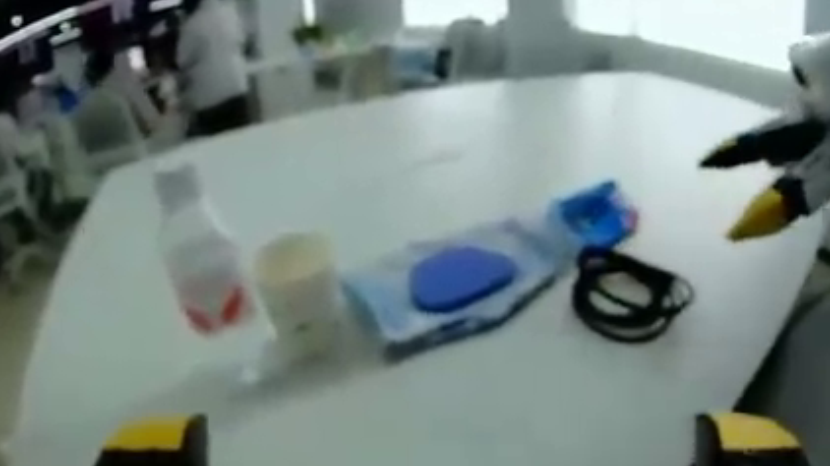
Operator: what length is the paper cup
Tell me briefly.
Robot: Tip to tip, the paper cup measures about 10.2 centimeters.
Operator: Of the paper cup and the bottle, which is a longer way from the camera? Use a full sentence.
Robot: Of the two, the paper cup and the bottle, the farther is the paper cup.
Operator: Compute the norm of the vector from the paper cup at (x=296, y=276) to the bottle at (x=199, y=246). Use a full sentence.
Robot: From the paper cup at (x=296, y=276) to the bottle at (x=199, y=246) it is 7.9 centimeters.
